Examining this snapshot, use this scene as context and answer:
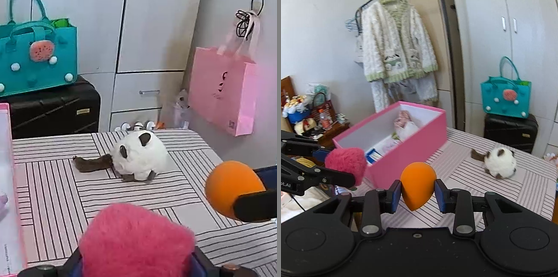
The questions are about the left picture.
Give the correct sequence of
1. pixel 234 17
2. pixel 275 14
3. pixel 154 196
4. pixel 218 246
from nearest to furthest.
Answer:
pixel 218 246 < pixel 154 196 < pixel 275 14 < pixel 234 17

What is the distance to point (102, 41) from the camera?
1200 mm

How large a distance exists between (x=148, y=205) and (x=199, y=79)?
85.9 centimetres

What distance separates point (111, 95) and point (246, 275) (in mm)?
1285

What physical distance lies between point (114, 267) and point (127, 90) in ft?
4.200

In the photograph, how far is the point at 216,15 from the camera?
4.025 feet

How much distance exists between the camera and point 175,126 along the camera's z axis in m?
1.441

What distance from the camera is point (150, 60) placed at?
1343 millimetres

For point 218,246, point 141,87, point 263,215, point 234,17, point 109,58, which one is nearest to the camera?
point 263,215

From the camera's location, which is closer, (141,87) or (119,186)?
(119,186)

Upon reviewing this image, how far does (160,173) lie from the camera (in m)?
0.529

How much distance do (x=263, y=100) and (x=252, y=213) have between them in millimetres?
916

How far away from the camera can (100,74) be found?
127.7 centimetres

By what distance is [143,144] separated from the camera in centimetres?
47.0

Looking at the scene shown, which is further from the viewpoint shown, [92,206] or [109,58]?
[109,58]

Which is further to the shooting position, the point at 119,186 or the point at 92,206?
the point at 119,186

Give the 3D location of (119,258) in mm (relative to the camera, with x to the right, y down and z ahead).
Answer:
(-8, 50, 127)

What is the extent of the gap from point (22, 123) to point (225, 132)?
0.757 meters

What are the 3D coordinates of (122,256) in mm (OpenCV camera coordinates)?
(-7, 50, 127)

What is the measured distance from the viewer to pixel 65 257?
35.2 cm

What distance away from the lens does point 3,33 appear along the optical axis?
0.953m

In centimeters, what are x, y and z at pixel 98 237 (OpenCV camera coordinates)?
(-1.8, 4.4, 13.5)

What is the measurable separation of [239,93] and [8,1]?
2.769 feet
